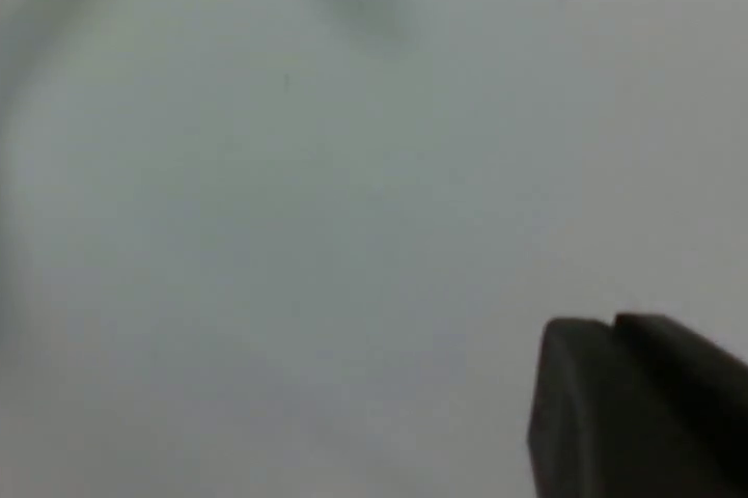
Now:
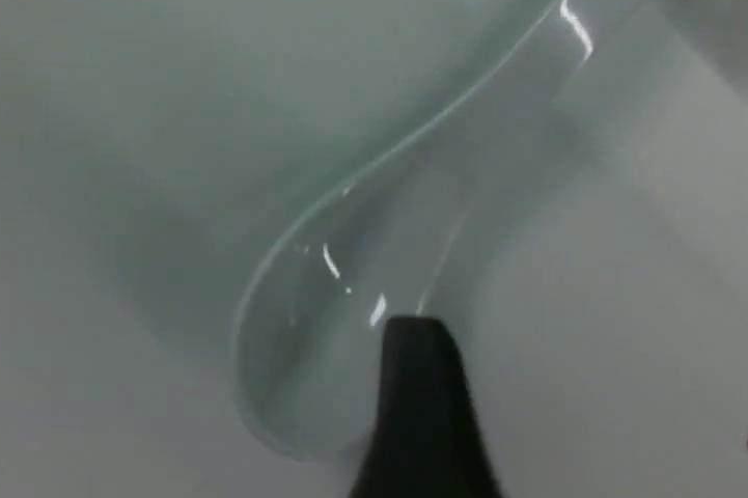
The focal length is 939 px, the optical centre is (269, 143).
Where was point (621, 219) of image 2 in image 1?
[117, 47]
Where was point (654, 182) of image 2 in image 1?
[138, 14]
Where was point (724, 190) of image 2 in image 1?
[196, 15]
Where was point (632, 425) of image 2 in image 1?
[159, 220]
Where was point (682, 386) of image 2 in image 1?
[194, 180]
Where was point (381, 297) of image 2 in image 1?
out of view
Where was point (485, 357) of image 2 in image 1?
[21, 178]
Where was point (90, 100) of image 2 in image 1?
out of view
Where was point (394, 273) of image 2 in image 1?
out of view
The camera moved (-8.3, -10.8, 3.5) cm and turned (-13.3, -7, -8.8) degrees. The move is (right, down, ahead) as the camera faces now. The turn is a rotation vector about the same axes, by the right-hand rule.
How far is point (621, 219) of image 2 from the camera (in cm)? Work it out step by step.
Match in image 1: (117, 47)
Lens distortion: small
Without the rotation = (117, 47) rotated by (13.3, 7, 8.8) degrees = (262, -194)
Disparity in y = -194 - 219 = -413 px
Pixels from centre = -194 - 143 = -337 px
Depth = (focal length * move down - pixels from centre * move ahead) / disparity = (939 * (-10.8) - (-337) * 3.5) / (-413) = (-10141.2 - (-1179.5)) / (-413) = -8961.7 / (-413) = 21.7 cm
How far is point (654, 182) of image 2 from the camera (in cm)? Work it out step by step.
Match in image 1: (138, 14)
Lens distortion: small
Without the rotation = (138, 14) rotated by (13.3, 7, 8.8) degrees = (289, -228)
Disparity in y = -228 - 182 = -410 px
Pixels from centre = -228 - 143 = -371 px
Depth = (focal length * move down - pixels from centre * move ahead) / disparity = (939 * (-10.8) - (-371) * 3.5) / (-410) = (-10141.2 - (-1298.5)) / (-410) = -8842.7 / (-410) = 21.6 cm
